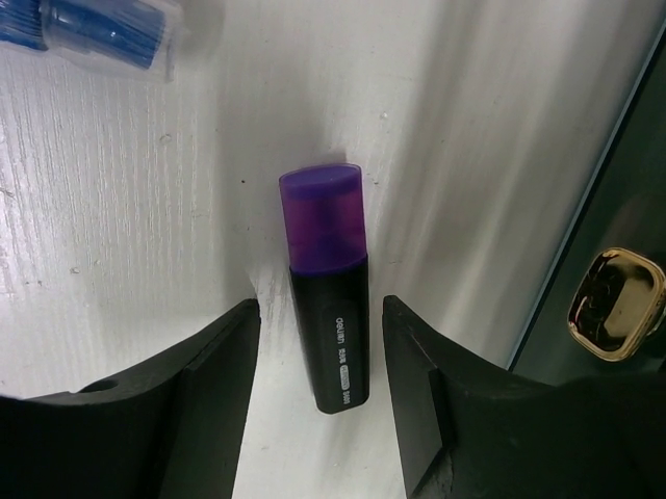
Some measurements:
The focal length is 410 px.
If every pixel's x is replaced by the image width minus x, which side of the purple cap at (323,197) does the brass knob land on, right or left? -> left
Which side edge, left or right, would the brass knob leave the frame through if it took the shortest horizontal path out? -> right
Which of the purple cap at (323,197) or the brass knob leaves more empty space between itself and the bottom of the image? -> the purple cap
